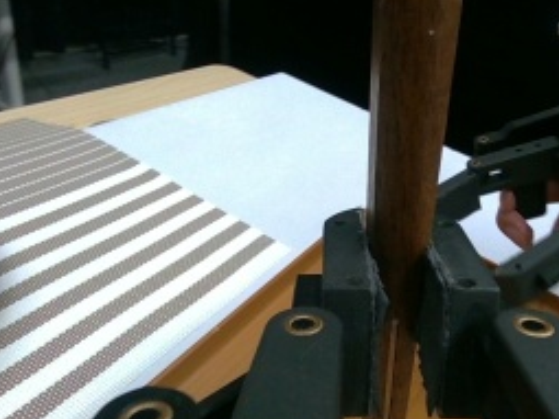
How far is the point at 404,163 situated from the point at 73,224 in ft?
0.986

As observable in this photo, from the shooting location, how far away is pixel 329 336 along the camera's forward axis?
6.7 cm

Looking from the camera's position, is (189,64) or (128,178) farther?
(189,64)

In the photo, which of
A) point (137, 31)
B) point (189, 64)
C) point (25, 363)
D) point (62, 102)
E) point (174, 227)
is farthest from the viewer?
point (137, 31)

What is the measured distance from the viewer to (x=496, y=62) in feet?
3.147

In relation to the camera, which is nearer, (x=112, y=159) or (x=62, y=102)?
(x=112, y=159)

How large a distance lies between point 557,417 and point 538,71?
1042mm

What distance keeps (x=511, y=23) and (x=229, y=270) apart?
0.884 m

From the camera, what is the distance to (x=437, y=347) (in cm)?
7.8

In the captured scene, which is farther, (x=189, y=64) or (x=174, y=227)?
(x=189, y=64)

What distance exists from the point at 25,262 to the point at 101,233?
47 millimetres

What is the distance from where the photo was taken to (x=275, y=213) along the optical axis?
38.4 cm

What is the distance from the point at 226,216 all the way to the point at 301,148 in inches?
5.64

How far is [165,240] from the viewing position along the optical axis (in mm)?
337

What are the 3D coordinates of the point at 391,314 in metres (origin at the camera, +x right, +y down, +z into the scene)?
(0.022, 0.021, 0.092)

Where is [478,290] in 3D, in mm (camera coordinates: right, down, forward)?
(32, 13, 73)

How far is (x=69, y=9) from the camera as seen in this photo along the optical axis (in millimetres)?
2222

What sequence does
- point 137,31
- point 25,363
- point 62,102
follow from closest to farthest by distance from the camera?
1. point 25,363
2. point 62,102
3. point 137,31

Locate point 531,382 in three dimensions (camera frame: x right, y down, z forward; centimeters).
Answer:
(3.2, 2.2, 5.5)

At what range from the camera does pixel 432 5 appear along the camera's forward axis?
67mm

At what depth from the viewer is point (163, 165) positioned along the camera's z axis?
41.3 cm

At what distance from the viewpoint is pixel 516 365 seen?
60mm

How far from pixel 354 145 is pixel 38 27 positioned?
2.068 m
